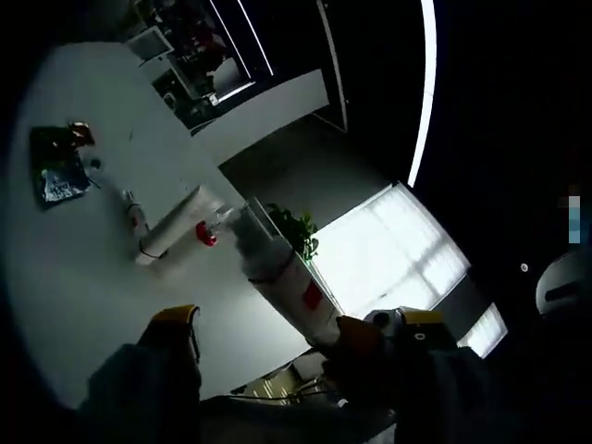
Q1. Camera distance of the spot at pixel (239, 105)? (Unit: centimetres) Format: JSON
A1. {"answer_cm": 238.5}

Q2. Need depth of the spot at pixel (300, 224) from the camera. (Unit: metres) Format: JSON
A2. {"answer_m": 1.089}

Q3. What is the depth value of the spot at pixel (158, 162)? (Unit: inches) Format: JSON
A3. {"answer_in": 17.9}

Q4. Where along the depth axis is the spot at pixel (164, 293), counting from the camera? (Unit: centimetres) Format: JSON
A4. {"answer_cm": 26.0}

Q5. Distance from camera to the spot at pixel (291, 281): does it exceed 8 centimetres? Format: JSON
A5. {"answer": true}

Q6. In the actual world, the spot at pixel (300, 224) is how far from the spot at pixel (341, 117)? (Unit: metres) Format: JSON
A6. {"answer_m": 2.860}

